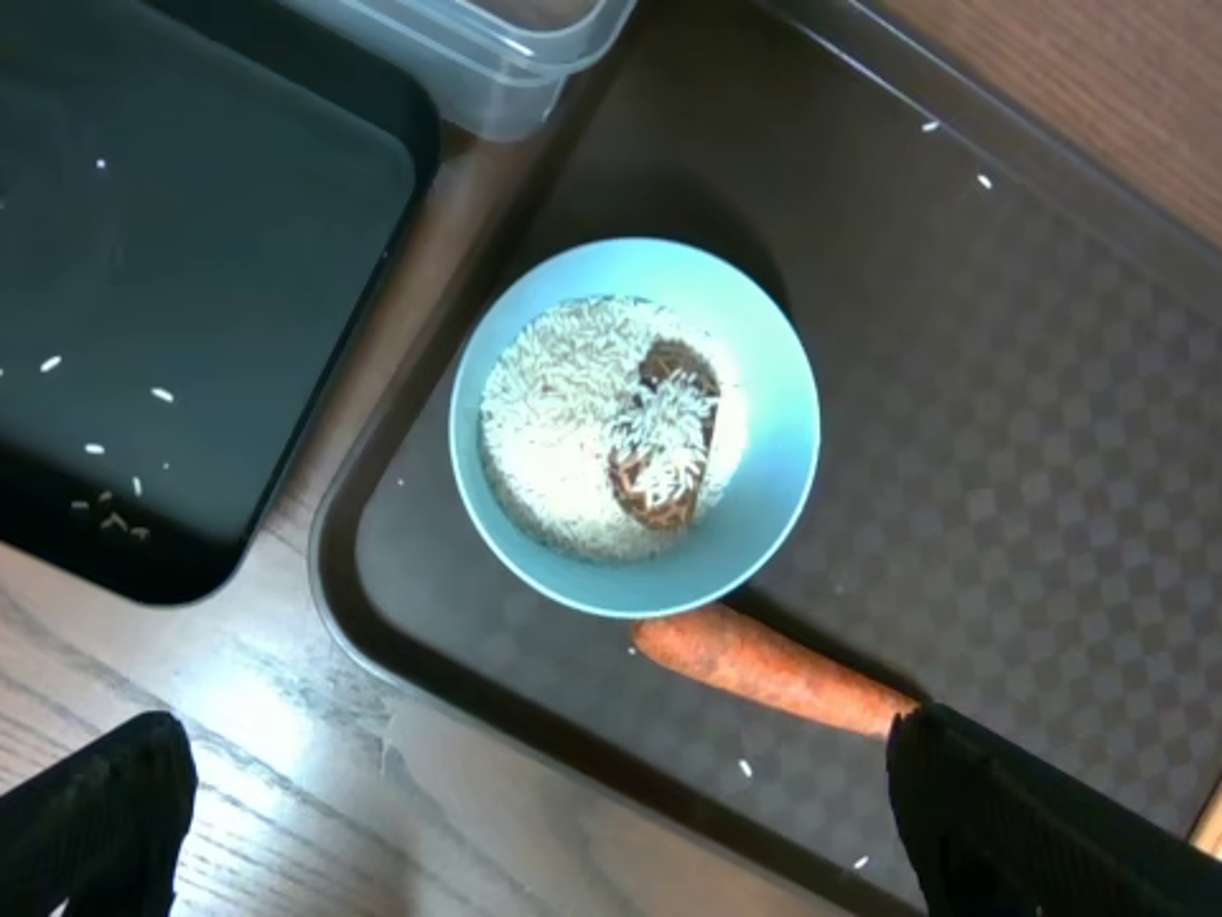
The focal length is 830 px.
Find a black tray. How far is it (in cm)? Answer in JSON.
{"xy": [1060, 556], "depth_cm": 33.3}
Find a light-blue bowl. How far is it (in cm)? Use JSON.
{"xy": [653, 268], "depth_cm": 27.8}
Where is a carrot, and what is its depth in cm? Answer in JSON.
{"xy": [709, 640], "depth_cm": 28.6}
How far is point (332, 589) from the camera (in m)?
0.299
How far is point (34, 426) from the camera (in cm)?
28.5
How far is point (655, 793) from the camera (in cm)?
31.7
